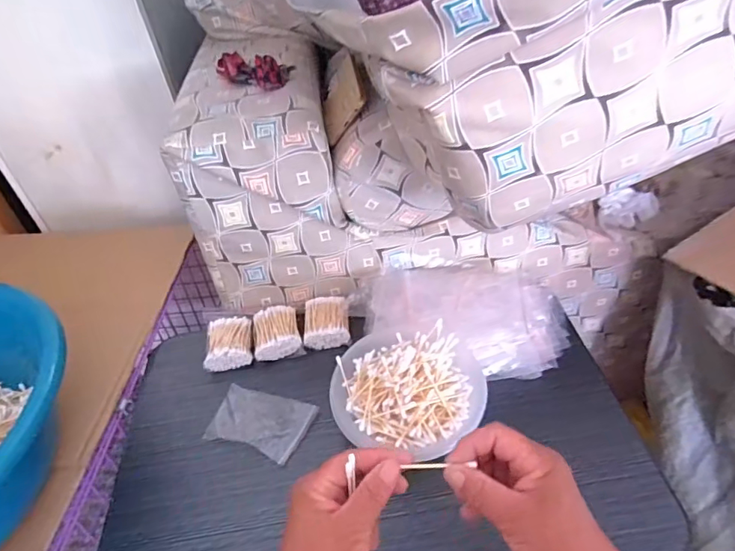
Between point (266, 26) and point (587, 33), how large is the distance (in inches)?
21.48

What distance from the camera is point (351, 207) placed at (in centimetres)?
61.4

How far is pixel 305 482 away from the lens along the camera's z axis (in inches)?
13.69

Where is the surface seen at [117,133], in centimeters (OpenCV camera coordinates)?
(-41.7, -23.7, 81.5)

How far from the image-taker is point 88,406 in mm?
597

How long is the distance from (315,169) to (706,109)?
37.7 centimetres

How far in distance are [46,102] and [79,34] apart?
122mm

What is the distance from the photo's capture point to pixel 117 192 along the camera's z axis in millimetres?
862

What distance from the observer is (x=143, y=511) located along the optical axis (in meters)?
0.508

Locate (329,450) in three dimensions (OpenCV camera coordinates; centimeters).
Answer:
(-4.3, 20.1, 56.1)

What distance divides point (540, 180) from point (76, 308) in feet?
2.143

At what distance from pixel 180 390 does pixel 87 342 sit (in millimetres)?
156

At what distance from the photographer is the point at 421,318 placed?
620mm

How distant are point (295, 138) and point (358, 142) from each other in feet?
0.236

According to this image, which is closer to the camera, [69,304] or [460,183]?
[460,183]

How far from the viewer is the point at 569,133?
415 mm

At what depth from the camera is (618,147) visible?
432mm

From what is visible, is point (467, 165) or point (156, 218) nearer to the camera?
point (467, 165)

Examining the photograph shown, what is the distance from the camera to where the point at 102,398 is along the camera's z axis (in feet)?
2.008

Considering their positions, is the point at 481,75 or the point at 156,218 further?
the point at 156,218

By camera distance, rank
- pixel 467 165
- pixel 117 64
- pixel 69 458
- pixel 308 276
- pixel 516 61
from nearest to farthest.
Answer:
pixel 516 61
pixel 467 165
pixel 69 458
pixel 308 276
pixel 117 64

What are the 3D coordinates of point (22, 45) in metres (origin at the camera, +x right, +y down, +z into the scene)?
(-0.516, -0.344, 0.729)

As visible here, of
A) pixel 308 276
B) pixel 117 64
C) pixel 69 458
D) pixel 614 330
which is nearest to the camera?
pixel 69 458
